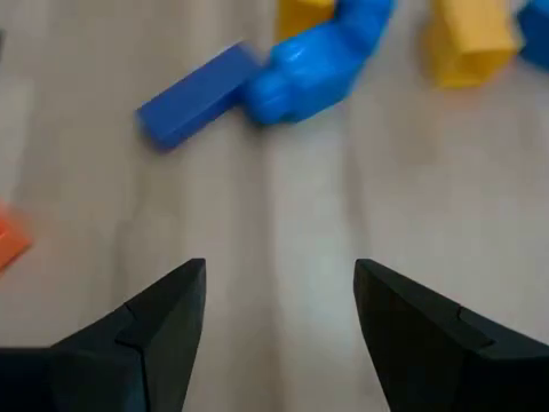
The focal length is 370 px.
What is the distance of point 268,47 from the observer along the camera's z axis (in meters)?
0.23

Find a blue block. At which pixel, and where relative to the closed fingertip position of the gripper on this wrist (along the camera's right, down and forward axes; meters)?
(319, 69), offset (0.020, -0.088, 0.081)

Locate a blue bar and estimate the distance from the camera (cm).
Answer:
(198, 98), 19.5 cm

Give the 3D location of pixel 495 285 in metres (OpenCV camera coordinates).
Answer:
(0.108, 0.039, 0.191)

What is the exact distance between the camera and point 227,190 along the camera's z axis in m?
0.20

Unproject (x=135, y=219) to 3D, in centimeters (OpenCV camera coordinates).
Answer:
(-7.2, 0.7, 18.7)

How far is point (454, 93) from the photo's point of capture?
0.23 meters

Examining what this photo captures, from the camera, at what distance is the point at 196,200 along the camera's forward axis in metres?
0.19

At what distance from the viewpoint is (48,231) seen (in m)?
0.18

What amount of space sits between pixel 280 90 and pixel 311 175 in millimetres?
47

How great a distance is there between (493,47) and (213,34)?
156mm

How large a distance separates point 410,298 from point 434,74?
0.19 meters

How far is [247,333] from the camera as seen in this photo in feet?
0.57

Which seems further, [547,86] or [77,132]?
[547,86]

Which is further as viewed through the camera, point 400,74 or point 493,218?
point 400,74

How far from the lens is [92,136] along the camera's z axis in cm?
20.0

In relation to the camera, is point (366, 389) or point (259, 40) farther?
point (259, 40)

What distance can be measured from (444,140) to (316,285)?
111 millimetres

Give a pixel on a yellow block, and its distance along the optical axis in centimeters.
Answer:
(468, 45), 20.2 centimeters

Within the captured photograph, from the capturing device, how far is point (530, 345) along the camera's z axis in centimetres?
6.4
